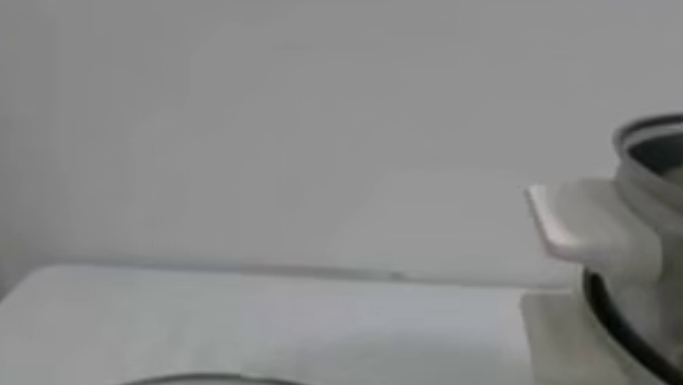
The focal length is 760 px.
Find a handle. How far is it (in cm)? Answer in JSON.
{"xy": [599, 237], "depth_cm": 30.1}
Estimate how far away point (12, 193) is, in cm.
67.2
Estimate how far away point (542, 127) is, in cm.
67.4
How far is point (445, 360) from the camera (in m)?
0.586
